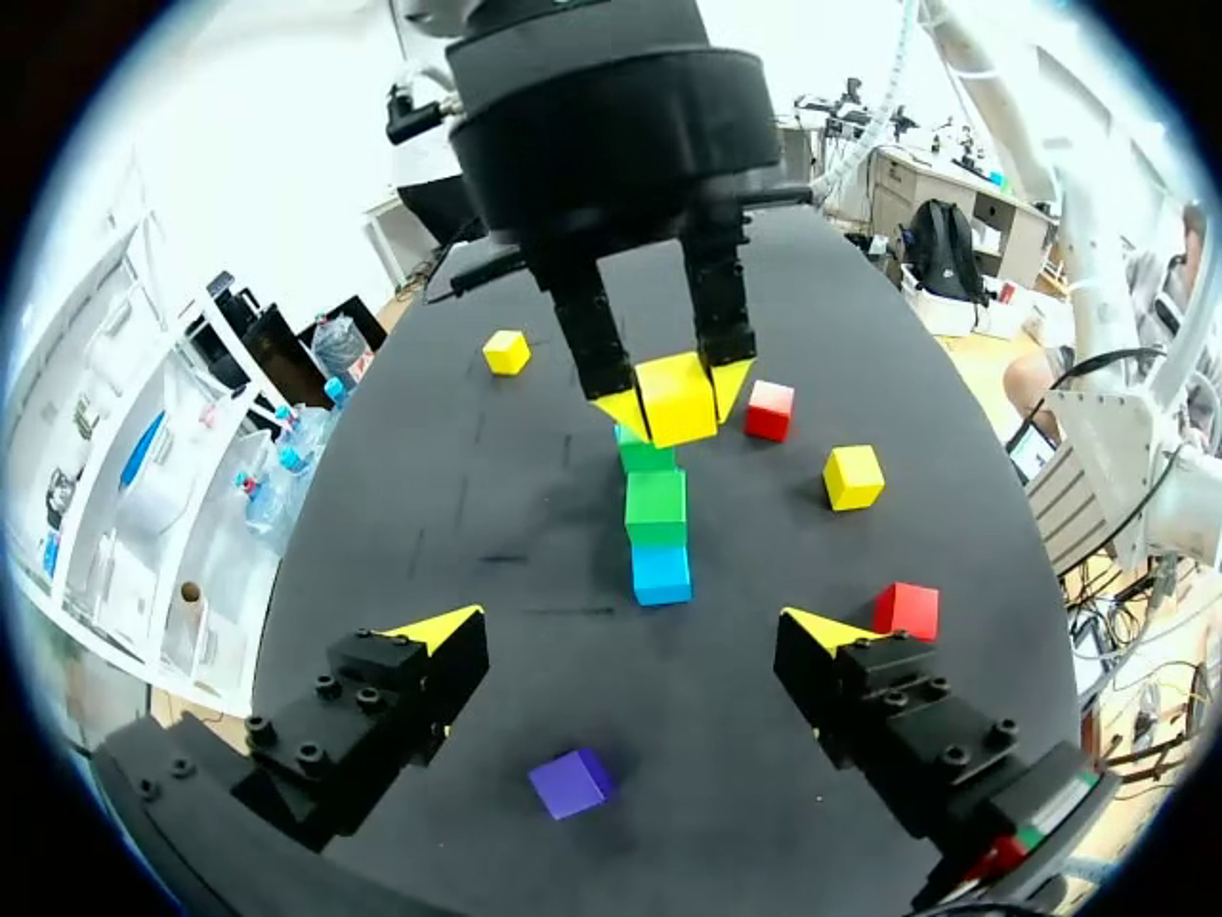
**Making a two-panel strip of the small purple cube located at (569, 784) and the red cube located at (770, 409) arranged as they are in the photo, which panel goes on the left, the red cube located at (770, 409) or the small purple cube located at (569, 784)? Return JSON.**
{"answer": "the small purple cube"}

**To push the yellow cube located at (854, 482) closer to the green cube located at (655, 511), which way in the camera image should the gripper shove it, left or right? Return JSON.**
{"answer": "left"}

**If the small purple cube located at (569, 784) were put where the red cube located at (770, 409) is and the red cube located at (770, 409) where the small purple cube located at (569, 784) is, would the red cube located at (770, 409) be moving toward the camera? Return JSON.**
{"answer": "yes"}

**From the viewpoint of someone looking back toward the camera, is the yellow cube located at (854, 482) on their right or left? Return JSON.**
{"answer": "left"}

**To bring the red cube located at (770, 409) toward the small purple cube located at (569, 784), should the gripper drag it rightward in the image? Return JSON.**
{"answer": "no"}

